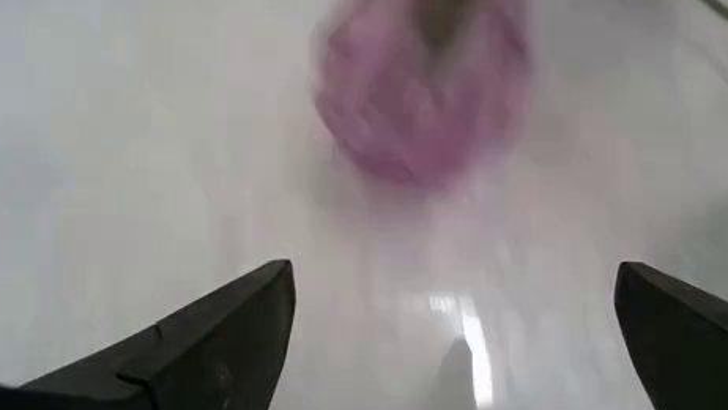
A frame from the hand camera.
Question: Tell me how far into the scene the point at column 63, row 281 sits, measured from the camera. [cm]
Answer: Roughly 15.7 centimeters from the viewpoint.

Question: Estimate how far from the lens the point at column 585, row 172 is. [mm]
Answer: Its depth is about 188 millimeters.

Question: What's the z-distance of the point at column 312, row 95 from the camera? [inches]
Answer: About 7.4 inches.

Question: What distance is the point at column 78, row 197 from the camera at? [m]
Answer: Its depth is about 0.166 meters.

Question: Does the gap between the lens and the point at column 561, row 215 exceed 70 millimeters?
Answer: yes

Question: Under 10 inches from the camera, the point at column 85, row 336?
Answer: yes

